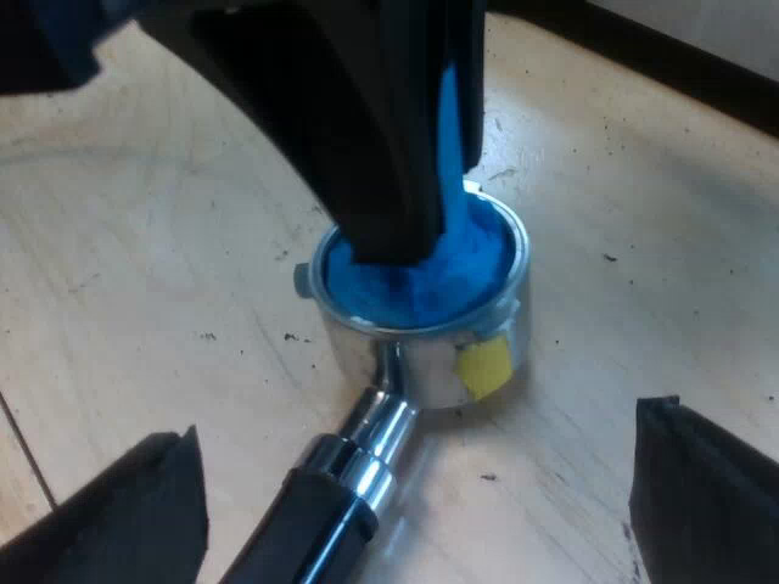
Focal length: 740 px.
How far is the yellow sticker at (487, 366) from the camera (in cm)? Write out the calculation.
Real size ≈ 1.5 cm
Opposite edges: (459, 379), (511, 356)
Apparent size = √((511 - 459)² + (379 - 356)²) = 57 px
Distance from the camera = focal length × real size / apparent size = 740 × 1.5 / 57 = 19.5 cm
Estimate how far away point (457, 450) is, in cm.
20.7
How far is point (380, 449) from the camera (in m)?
0.186
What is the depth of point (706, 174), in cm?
25.9
